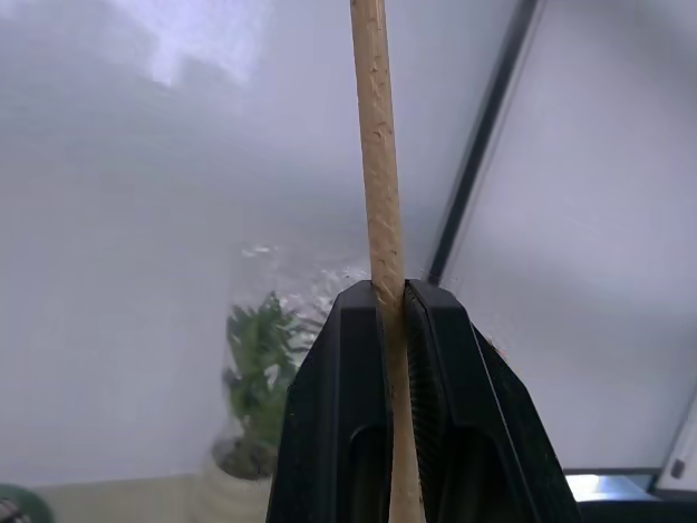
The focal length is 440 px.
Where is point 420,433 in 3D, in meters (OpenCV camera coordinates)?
(0.012, 0.029, 0.073)

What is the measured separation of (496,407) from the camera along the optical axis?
0.207 feet

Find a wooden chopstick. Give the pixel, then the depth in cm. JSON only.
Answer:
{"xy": [377, 161], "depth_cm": 9.5}

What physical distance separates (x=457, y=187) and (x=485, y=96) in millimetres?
166

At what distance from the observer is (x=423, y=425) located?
7.2cm

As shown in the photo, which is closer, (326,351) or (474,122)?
(326,351)

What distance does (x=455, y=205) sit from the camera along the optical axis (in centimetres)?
79.8

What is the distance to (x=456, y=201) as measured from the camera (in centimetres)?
79.7

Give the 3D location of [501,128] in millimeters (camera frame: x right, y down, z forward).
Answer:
(276, -240, 797)

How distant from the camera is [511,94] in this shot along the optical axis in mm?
785

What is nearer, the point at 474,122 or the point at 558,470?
the point at 558,470

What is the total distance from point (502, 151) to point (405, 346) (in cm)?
79.1

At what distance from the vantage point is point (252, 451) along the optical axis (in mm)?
519

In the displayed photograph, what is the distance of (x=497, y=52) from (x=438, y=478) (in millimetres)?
836

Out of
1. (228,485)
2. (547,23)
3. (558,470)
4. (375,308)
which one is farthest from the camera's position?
(547,23)

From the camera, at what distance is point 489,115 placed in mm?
783

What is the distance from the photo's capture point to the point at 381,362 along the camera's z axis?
6.8cm

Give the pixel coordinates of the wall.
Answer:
(127,214)

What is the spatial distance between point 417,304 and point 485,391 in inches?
0.87
